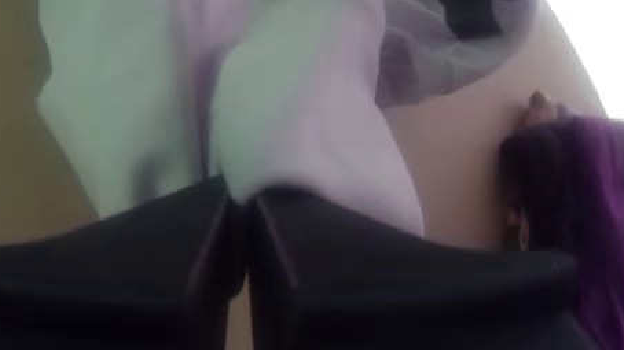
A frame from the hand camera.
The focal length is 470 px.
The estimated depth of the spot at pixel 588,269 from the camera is 34.4 cm.
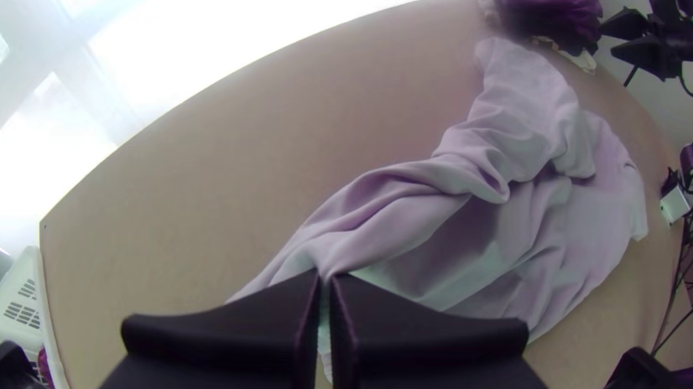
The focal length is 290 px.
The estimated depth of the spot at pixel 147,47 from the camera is 42.3 cm.
